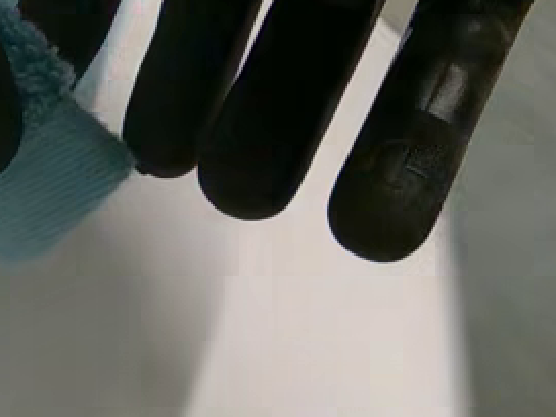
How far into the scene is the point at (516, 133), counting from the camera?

about 65.3 cm

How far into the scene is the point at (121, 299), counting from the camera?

about 18.3 cm

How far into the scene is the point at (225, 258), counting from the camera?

about 22.6 cm

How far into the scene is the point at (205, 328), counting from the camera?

about 20.2 cm

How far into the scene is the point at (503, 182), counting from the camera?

about 67.4 cm

